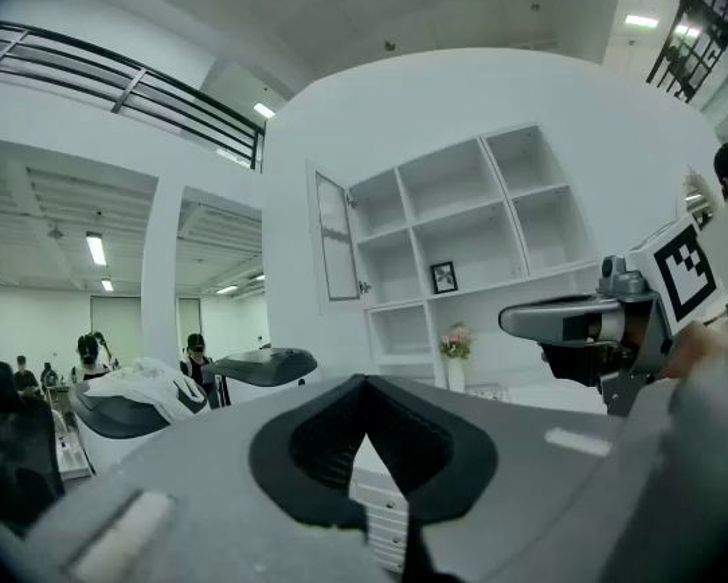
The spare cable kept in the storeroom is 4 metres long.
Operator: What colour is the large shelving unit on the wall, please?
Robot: White
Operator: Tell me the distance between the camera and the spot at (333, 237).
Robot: 81 cm.
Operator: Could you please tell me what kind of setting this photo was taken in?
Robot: An indoor room with people
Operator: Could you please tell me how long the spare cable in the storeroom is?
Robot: The spare cable in the storeroom is 4 metres long.
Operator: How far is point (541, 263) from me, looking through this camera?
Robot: 75 cm.
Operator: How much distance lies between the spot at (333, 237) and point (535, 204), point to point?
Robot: 87 cm.
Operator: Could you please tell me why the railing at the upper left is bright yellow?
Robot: The railing at the upper left is actually black, not bright yellow.
